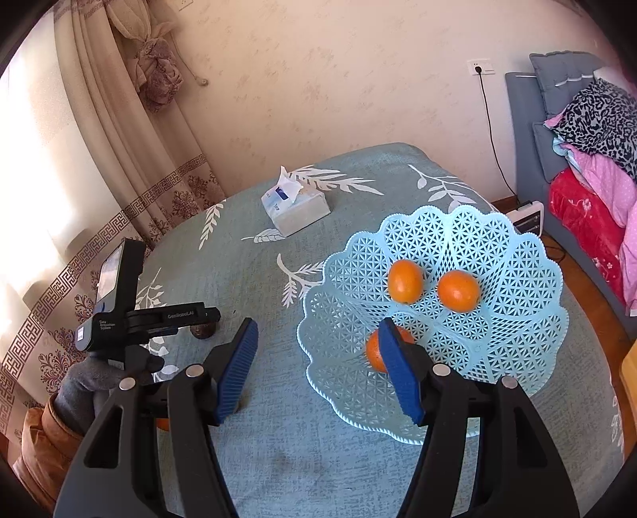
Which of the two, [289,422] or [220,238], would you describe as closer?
[289,422]

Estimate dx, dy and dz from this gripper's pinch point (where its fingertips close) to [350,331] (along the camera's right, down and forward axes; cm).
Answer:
(3.1, 2.7, 8.6)

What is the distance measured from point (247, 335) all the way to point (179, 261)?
1.625ft

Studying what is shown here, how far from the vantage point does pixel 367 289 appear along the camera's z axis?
0.796ft

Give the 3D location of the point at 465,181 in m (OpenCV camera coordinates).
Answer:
(0.852, -0.452, 1.153)

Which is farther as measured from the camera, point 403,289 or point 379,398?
point 403,289

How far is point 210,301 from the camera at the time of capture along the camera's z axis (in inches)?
13.91

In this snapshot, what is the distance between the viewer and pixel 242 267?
1.255ft

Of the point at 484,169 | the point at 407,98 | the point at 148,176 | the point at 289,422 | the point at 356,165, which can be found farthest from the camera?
the point at 484,169

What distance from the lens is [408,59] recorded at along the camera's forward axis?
2.601 feet

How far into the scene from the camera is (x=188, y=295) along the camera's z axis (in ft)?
1.28

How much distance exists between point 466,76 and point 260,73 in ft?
3.35

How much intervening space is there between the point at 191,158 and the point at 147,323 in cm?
111.2

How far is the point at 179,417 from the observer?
2.05 inches

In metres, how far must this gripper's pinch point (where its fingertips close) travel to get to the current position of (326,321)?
0.09

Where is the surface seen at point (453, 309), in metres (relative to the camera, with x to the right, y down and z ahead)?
(0.117, 0.041, 0.182)

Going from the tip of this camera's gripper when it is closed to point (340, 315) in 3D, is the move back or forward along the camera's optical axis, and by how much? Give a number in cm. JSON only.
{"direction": "forward", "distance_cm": 9.3}

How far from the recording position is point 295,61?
82.9 cm

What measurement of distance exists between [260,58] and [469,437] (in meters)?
1.31

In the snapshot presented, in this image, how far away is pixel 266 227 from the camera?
0.46 metres

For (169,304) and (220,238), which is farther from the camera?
(220,238)

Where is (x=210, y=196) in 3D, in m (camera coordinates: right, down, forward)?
(-0.534, -0.332, 1.138)

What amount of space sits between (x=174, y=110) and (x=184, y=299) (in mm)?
1023

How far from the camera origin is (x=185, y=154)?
100.1 centimetres

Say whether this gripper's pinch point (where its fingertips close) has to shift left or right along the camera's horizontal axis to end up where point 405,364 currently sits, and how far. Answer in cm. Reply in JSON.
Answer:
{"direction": "right", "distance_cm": 3.3}

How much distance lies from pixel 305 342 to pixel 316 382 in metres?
0.04

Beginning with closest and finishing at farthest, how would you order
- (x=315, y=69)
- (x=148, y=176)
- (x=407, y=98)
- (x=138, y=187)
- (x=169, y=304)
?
(x=169, y=304)
(x=138, y=187)
(x=148, y=176)
(x=315, y=69)
(x=407, y=98)
